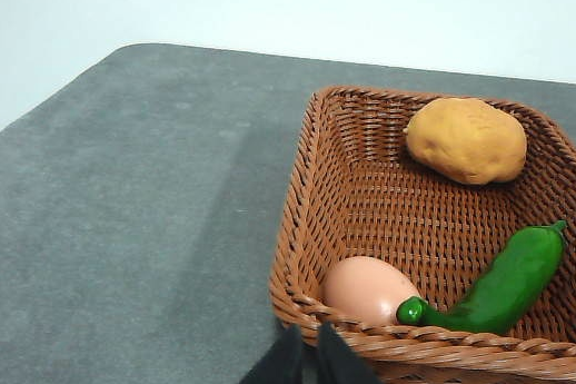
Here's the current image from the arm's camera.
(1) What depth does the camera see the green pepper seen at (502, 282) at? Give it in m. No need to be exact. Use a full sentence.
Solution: Along the camera's viewing axis, the green pepper seen at (502, 282) is 0.27 meters out.
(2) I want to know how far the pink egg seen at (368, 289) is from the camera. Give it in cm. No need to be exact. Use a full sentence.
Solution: Seen from the camera, the pink egg seen at (368, 289) lies at a depth of 25 centimeters.
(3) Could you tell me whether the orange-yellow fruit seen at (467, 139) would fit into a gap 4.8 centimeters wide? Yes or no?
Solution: no
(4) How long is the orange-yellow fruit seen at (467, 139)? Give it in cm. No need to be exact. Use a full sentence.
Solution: In real life, the orange-yellow fruit seen at (467, 139) is about 9 centimeters long.
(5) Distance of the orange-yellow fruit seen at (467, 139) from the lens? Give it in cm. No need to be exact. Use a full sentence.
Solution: Relative to the camera, the orange-yellow fruit seen at (467, 139) sits at a depth of 37 centimeters.
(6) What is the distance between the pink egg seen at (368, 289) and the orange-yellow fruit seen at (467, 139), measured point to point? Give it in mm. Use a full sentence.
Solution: distance from the pink egg seen at (368, 289) to the orange-yellow fruit seen at (467, 139) is roughly 176 millimeters
